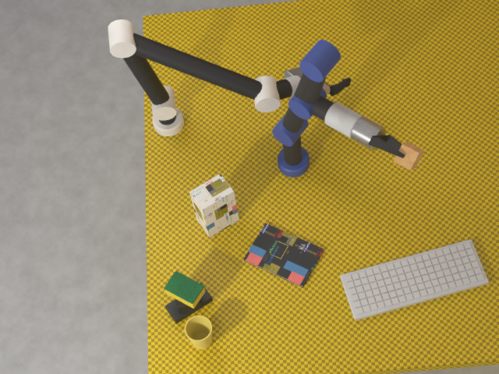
* **3D dist the block at <409, 156> to the book at <284, 255>:** 0.51 m.
* **the box at <214, 205> depth:** 2.96 m.
* **the keyboard at <413, 280> depth (from camera):** 2.95 m.
* **distance between the box at <214, 205> and the keyboard at <413, 280>:** 0.55 m.
* **depth reading for the block at <409, 156>:** 2.69 m.
* **camera range to the book at <284, 255>:** 3.03 m.
